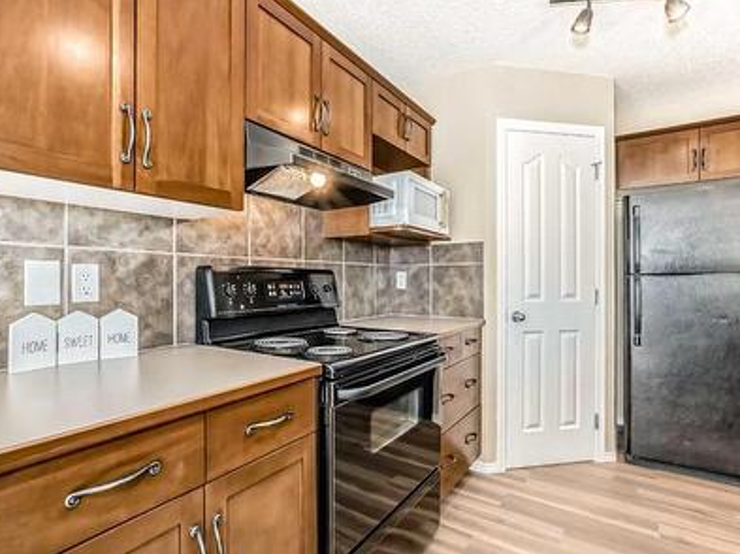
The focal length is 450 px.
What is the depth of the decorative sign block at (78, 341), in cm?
127.0
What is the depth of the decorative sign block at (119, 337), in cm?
136.6
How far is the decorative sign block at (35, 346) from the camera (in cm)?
117.6
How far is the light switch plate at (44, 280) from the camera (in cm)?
123.4
